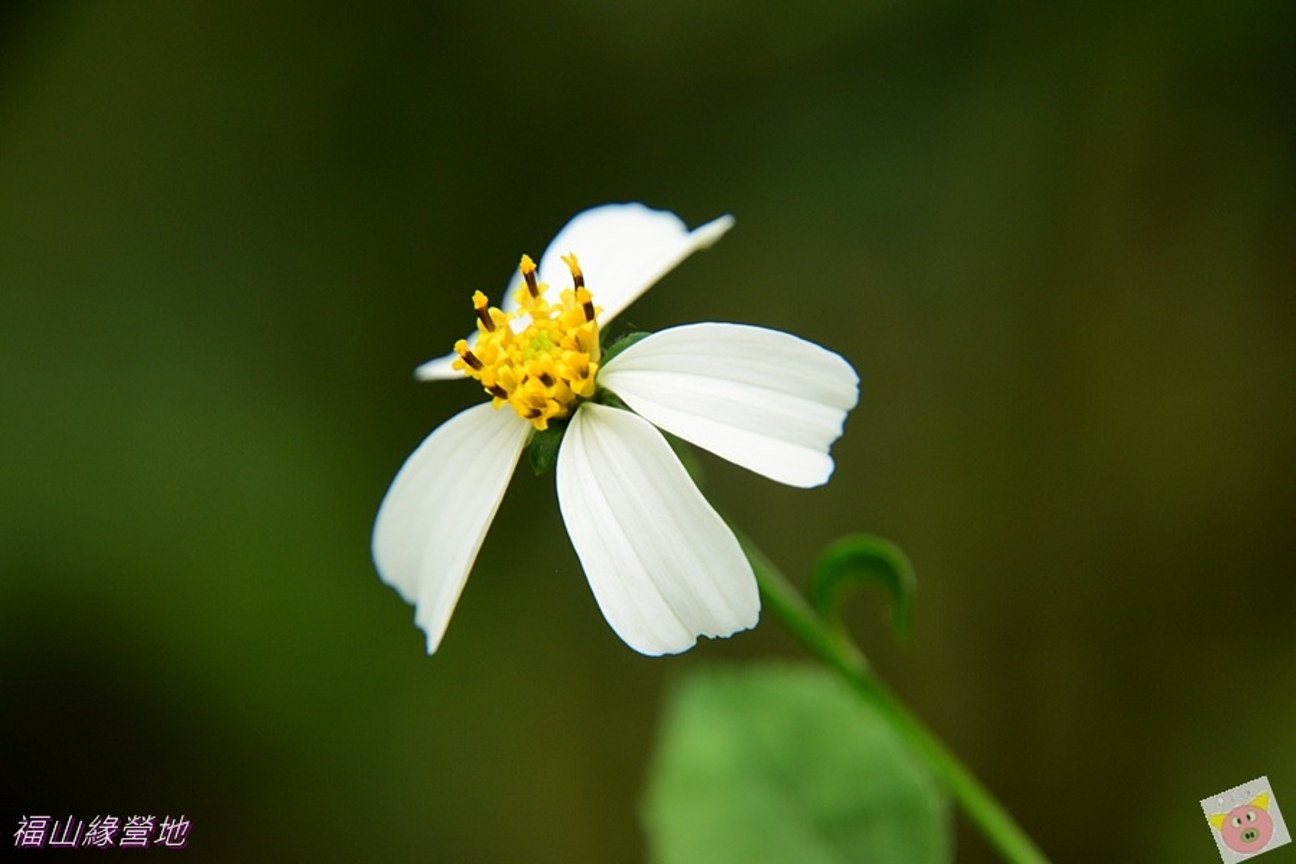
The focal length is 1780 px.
- the white flower at 606,442 range from camera: 103 millimeters
- camera range to the blurred green leaf at 864,570: 103 millimeters
- estimated depth of the flower disc floret at 536,349: 109 millimeters
- distance from the white flower at 606,442 to the flower disc floret at 536,349: 9 millimeters
- point 673,598 camera depth: 97 millimeters
- point 667,402 z-depth: 102 millimeters
- point 478,477 depth (from camera): 107 millimeters
